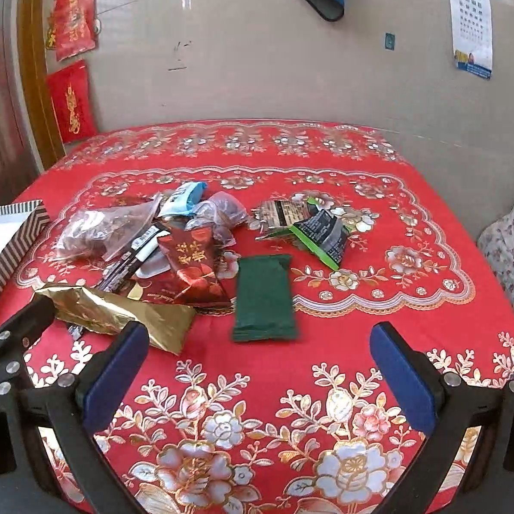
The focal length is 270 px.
(1) Against the long gold foil packet @ (98, 311), is the dark green packet @ (265, 315) positioned right or left in this shot? Answer in JSON.
Solution: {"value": "right"}
(2) which way does the long gold foil packet @ (98, 311) need to move to get to the red foil packet @ (188, 251)? left or right? Answer in JSON.
Solution: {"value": "right"}
(3) I'm curious, is the dark green packet @ (265, 315) narrower than 3.1cm? Answer in JSON.
Solution: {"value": false}
